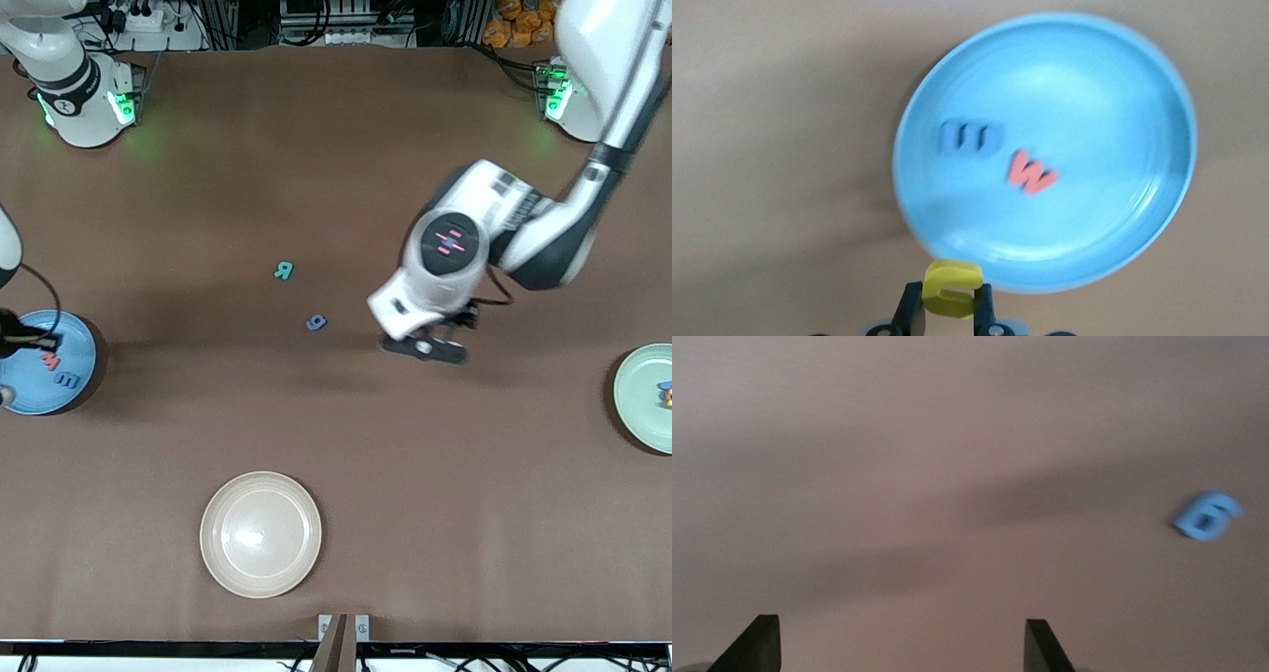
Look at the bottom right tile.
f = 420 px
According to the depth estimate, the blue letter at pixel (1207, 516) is 0.26 metres from the camera.
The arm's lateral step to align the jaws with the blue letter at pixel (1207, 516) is 0.19 metres right.
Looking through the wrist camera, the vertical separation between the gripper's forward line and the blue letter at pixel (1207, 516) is 0.03 metres up.
